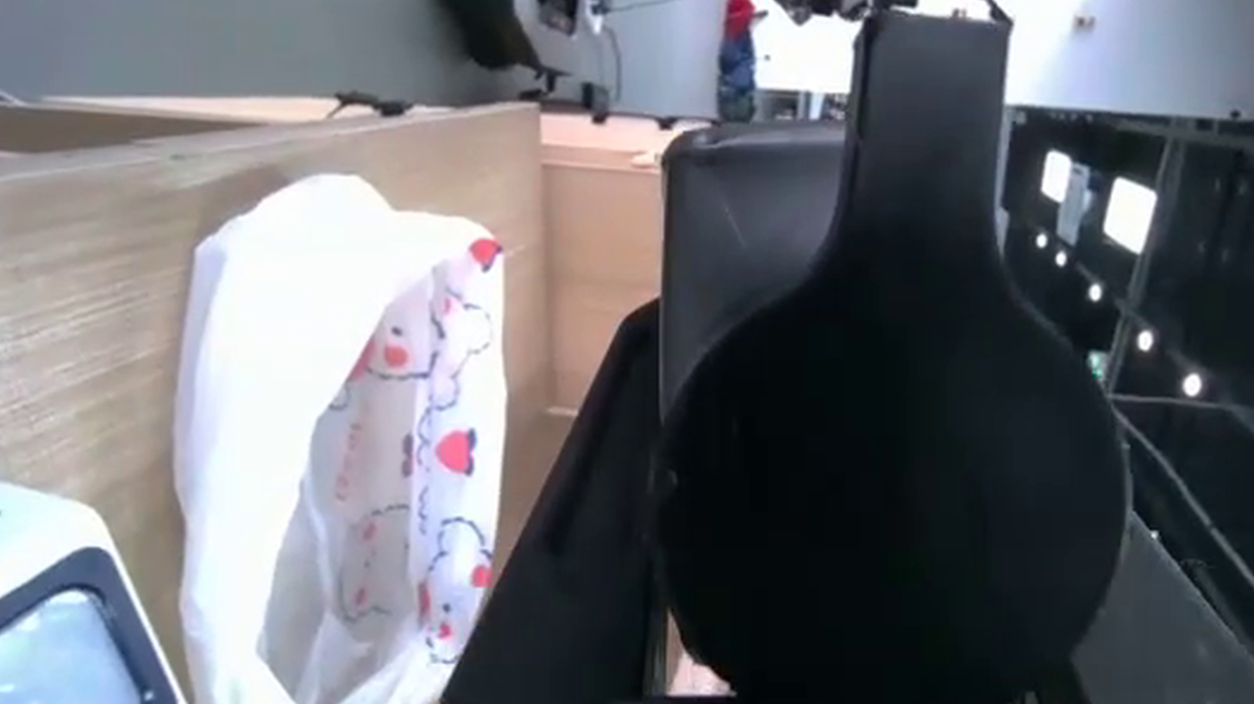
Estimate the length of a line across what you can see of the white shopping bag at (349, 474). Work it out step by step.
Actual span: about 18.5 cm
Opposite edges: (177, 474), (498, 474)
Apparent span = 498 - 177 = 321 px
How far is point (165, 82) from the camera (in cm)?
117.7
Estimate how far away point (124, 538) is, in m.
0.359
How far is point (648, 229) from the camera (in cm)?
81.8
